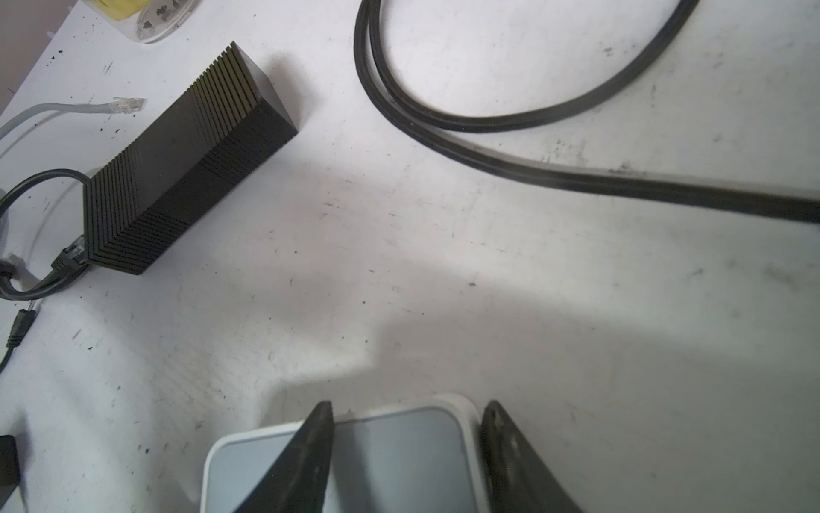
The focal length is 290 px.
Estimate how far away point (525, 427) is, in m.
0.098
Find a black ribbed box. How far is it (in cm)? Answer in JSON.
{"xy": [226, 125], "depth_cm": 16.0}
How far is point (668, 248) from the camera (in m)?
0.099
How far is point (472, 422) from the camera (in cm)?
10.1
